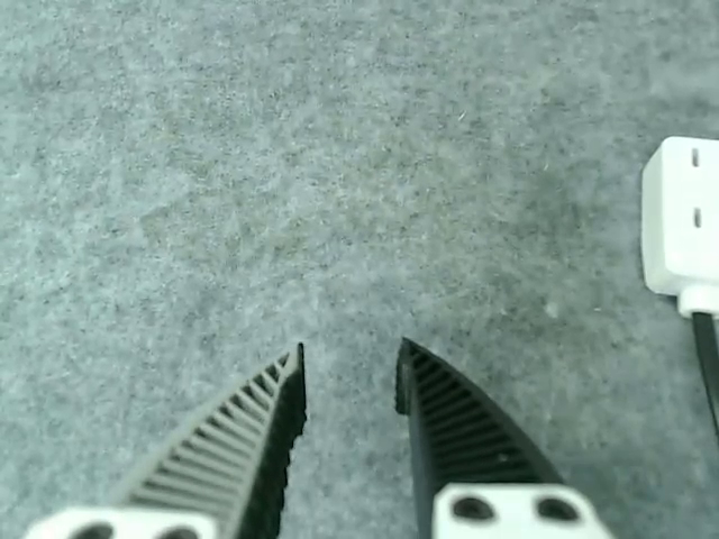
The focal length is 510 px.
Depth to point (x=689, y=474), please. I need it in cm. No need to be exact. 16 centimetres
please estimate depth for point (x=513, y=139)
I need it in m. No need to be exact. 0.18 metres
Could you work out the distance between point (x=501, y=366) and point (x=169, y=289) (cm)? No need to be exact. 12 centimetres
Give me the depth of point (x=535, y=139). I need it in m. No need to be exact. 0.18 metres
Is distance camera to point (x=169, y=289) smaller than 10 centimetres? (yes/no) no
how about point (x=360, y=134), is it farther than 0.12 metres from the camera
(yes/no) yes
